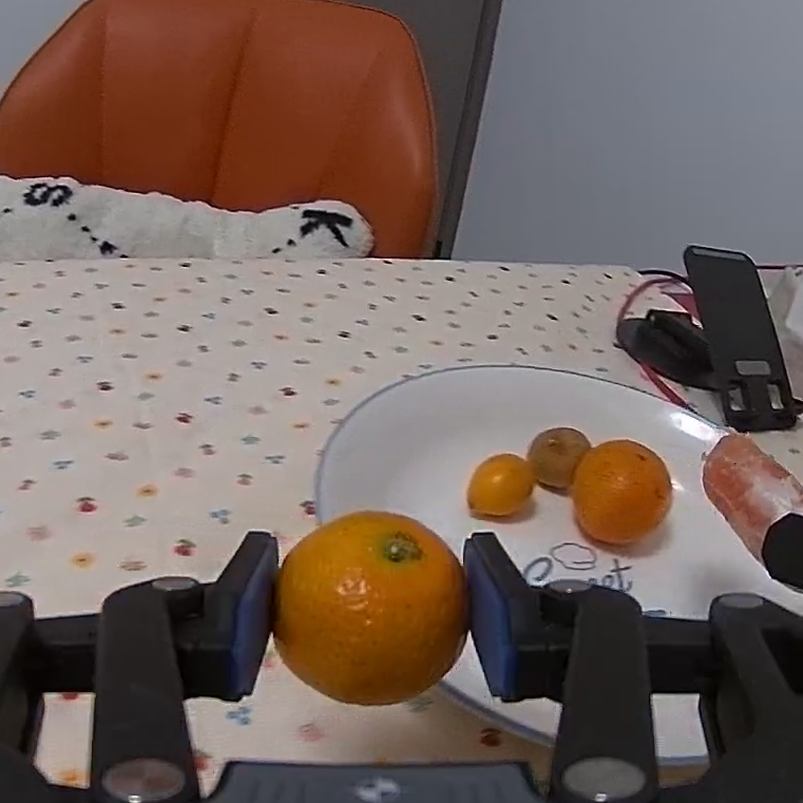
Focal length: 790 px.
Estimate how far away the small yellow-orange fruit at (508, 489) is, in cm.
30.9
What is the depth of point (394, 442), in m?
0.306
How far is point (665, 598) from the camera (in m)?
0.280
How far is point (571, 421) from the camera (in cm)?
34.3
